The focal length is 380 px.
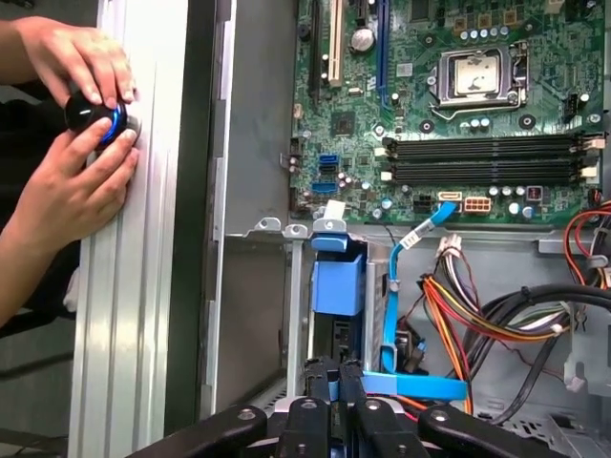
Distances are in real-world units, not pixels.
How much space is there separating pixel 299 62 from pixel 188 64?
17.9cm

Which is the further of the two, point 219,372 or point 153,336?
point 153,336

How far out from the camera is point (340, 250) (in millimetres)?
189

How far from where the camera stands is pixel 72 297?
28.05 inches

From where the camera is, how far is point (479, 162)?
30.1 cm

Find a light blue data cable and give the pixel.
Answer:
(391, 320)

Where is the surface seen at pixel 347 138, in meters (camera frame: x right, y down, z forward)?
(0.038, -0.085, 0.340)

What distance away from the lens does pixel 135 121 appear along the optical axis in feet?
1.42

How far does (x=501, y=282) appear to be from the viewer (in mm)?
303

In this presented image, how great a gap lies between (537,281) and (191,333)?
10.37 inches

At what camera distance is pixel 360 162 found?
0.33m

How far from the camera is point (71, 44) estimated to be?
39.9 cm

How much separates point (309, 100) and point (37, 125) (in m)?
0.54

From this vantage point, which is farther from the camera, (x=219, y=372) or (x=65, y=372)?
(x=65, y=372)

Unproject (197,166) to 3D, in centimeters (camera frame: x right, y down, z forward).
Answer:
(-5.8, -3.6, 20.1)

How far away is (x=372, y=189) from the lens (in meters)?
0.33

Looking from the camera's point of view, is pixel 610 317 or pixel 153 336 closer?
pixel 610 317

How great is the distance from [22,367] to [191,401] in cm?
139.0
